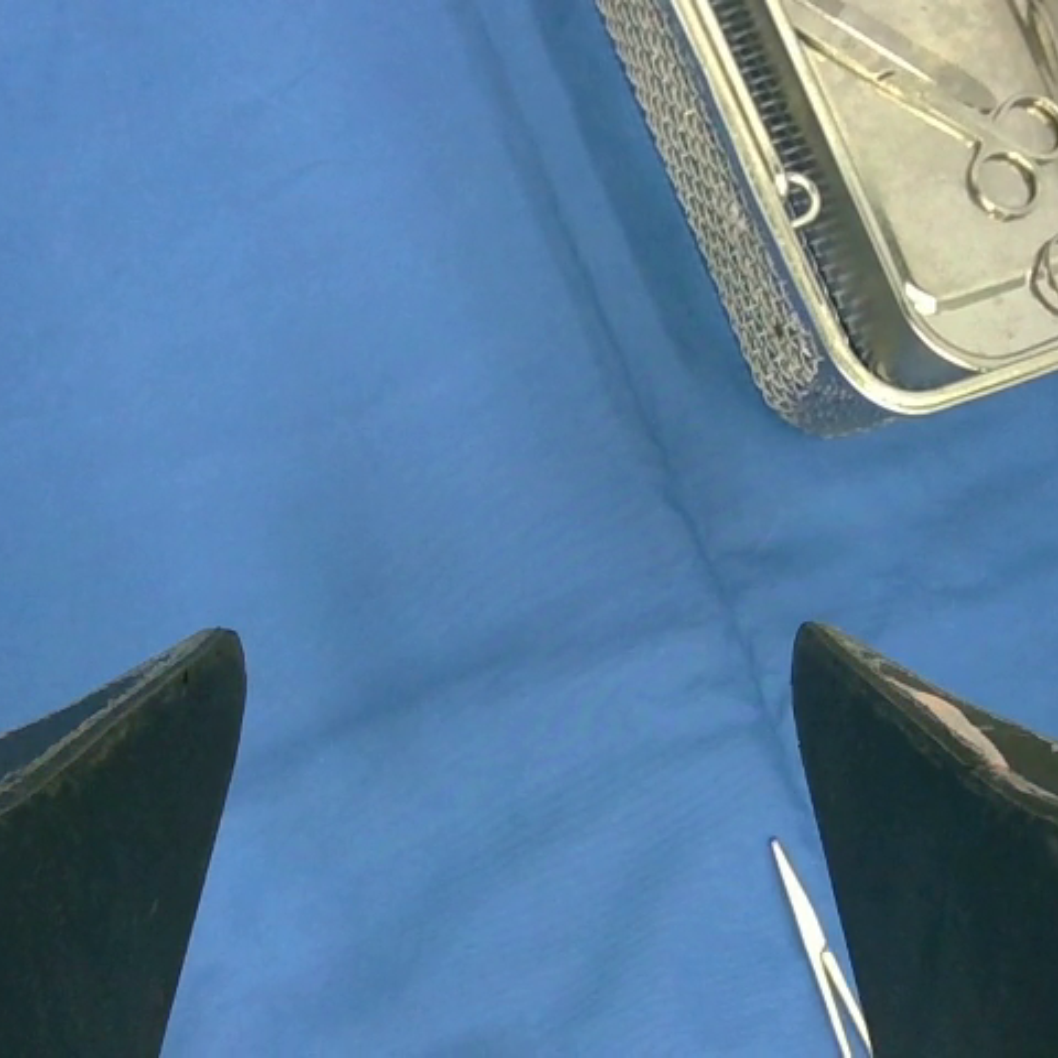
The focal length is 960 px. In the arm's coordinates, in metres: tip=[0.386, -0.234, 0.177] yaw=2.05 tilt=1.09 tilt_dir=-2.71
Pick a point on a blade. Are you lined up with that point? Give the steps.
Blade: at (922, 65)
Going straight down, the gripper lands at: (470, 691)
Error right in the picture ≈ 0.165 m
Error up in the picture ≈ 0.230 m
Picture right, in the arm's axes = (cos(yaw), sin(yaw)) = (cos(2.05), sin(2.05)) = (-0.461, 0.887)
Picture up, in the arm's axes = (-sin(yaw), cos(yaw)) = (-0.887, -0.461)
Move = error right × picture right + error up × picture up = 0.165 × (-0.461, 0.887) + 0.230 × (-0.887, -0.461) = (-0.280, 0.040) m
New position = tip + move = (0.386, -0.234) + (-0.280, 0.040) = (0.106, -0.194) m
Length of the move = √((-0.280)² + 0.040²) = 0.283 m
Lined up (within 0.02 m)? 0.283 ≥ 0.02, so no
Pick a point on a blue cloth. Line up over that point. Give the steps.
Blue cloth: at (144, 320)
Going straight down, the gripper lands at: (470, 691)
Error right in the picture ≈ -0.108 m
Error up in the picture ≈ 0.119 m
Picture right, in the arm's axes = (cos(yaw), sin(yaw)) = (cos(2.05), sin(2.05)) = (-0.461, 0.887)
Picture up, in the arm's axes = (-sin(yaw), cos(yaw)) = (-0.887, -0.461)
Move = error right × picture right + error up × picture up = -0.108 × (-0.461, 0.887) + 0.119 × (-0.887, -0.461) = (-0.056, -0.151) m
New position = tip + move = (0.386, -0.234) + (-0.056, -0.151) = (0.330, -0.385) m
Length of the move = √((-0.056)² + (-0.151)²) = 0.161 m
Lined up before moving (within 0.02 m)? 0.161 ≥ 0.02, so no
